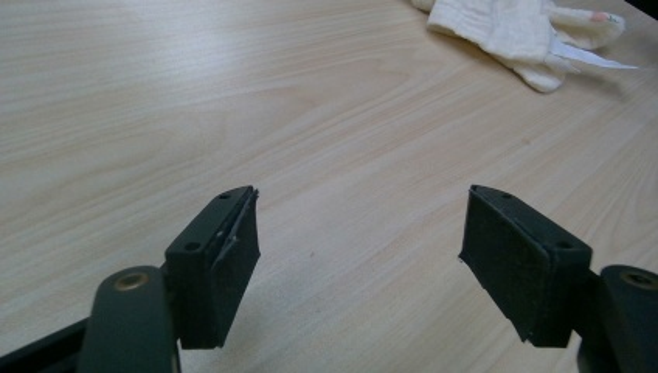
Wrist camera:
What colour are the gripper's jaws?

The gripper's jaws are black.

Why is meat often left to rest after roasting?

Resting lets the juices settle back through the meat, so less is lost when it is carved.

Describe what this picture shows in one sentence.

Two dark gripper jaws are held open over a light wood-grain surface, with a cream-coloured fabric item that has a white tag near the top right.

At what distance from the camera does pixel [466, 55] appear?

11.0 inches

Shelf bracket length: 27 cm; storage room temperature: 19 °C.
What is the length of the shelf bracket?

The shelf bracket is 27 cm long.

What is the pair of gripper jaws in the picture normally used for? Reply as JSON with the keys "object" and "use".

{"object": "gripper jaws", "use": "grasping and holding objects"}

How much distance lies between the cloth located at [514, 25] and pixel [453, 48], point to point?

2.1 inches

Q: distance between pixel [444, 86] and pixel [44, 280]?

9.9 inches

